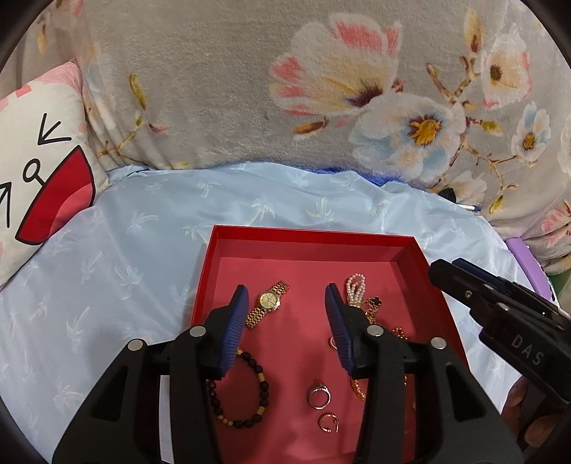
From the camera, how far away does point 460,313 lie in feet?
0.71

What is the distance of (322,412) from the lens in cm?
13.8

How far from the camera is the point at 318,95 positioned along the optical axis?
269 mm

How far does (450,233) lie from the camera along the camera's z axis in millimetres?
301

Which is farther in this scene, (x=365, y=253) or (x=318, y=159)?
(x=318, y=159)

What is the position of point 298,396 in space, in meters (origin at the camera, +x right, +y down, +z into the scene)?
(0.010, 0.140, 0.148)

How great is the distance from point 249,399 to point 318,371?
66 millimetres

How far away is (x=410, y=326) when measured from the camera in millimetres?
205

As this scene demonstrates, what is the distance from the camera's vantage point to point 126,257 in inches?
8.36

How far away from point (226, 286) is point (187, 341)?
155mm

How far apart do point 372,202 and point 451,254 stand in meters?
0.16

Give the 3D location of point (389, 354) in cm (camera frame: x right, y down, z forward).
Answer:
(3.6, 4.2, 6.1)

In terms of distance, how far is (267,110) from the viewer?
292mm

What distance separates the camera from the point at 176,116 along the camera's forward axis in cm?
28.6

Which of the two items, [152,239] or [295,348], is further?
[152,239]

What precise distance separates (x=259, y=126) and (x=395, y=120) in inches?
8.63

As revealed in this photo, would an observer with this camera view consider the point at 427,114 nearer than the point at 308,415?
No
